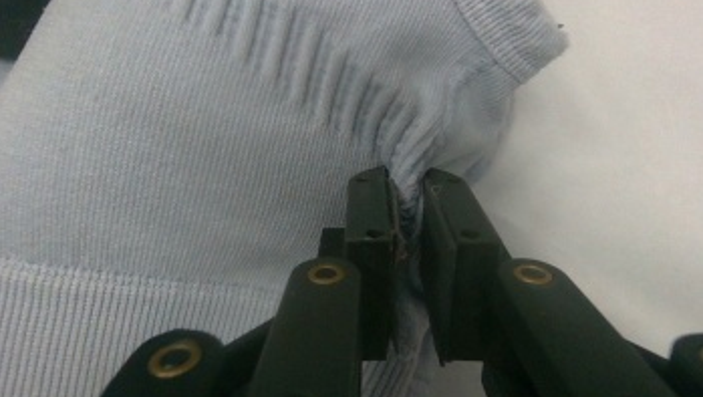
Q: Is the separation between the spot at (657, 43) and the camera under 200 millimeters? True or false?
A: True.
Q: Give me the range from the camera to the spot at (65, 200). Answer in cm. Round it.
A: That's 9 centimeters.
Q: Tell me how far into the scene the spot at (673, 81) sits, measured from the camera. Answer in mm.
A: Roughly 146 millimeters from the viewpoint.
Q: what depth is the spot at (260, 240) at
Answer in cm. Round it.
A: That's 10 centimeters.
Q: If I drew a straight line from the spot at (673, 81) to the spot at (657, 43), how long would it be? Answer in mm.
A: About 17 millimeters, straight-line.
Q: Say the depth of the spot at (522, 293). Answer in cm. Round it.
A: I'd estimate 7 centimeters.
